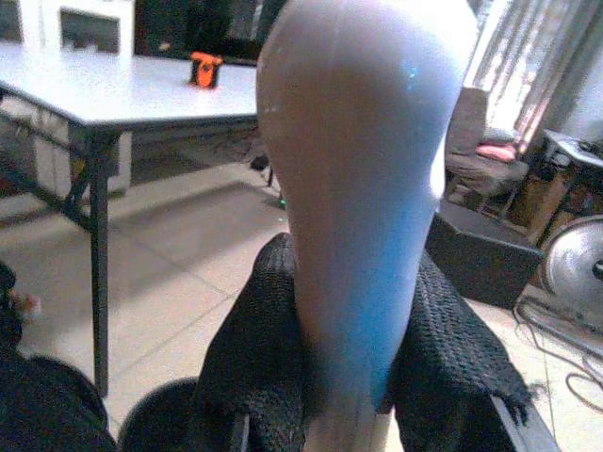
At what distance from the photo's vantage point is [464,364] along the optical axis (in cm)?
5.7

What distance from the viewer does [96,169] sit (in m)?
0.679

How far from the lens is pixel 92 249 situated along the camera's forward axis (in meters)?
0.763

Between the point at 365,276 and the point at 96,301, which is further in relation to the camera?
the point at 96,301

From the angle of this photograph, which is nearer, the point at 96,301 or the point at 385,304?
the point at 385,304

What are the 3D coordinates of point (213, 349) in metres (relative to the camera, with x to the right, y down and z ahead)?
(-0.015, 0.020, 0.063)

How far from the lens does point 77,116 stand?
59.7cm

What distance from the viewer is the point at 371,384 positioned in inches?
2.56

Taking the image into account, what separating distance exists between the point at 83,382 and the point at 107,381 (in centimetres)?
7.8

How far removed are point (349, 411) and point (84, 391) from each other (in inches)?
36.64

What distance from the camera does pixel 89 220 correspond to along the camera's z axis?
74.1cm

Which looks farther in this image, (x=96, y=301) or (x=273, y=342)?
(x=96, y=301)

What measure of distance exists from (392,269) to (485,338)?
0.021m

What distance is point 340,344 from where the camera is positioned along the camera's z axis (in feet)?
0.198

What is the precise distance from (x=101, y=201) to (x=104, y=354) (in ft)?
1.186

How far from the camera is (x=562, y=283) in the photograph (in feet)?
4.940

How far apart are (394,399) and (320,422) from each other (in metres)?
0.015

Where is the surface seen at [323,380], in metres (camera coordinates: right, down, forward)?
(0.003, 0.026, 0.066)

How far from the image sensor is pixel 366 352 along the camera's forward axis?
61mm

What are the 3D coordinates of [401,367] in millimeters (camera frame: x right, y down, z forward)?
(17, 24, 65)

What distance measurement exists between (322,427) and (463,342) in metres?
0.032
